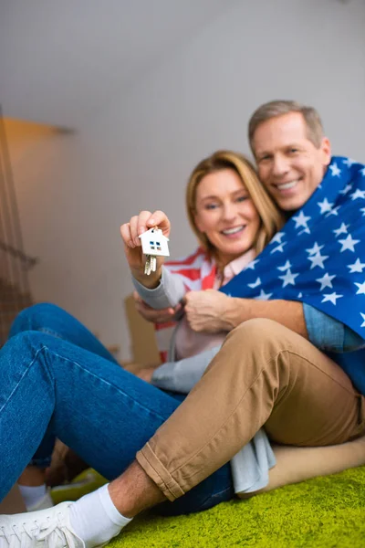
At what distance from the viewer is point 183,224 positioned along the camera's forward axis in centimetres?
360

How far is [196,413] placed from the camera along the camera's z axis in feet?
2.94

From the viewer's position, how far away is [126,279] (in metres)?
4.34

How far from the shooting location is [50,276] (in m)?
5.42

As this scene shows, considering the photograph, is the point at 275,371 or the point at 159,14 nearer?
the point at 275,371

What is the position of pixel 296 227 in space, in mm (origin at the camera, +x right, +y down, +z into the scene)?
(290, -118, 1406)

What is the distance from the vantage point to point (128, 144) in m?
4.24

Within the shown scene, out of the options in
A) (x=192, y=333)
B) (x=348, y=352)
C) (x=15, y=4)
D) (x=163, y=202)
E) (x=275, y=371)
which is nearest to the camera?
(x=275, y=371)

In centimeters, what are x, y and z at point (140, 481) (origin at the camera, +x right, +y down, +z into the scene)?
(-7, 33, 88)

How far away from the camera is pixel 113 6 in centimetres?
315

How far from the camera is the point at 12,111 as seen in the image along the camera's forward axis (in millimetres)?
4371

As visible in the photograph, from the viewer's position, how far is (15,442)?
89cm

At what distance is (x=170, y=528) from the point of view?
96 centimetres

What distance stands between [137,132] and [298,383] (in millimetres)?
3424

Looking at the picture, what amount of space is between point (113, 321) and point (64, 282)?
0.94 m

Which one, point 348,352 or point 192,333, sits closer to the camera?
point 348,352

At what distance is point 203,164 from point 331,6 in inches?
53.0

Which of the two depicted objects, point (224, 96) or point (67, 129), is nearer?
point (224, 96)

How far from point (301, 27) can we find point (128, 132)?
72.9 inches

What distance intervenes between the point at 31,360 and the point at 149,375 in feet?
1.83

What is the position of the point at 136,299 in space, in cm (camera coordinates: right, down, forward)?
(-13, 7, 151)

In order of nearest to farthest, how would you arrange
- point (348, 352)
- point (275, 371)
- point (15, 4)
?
point (275, 371)
point (348, 352)
point (15, 4)

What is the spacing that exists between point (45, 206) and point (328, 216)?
4.41 meters
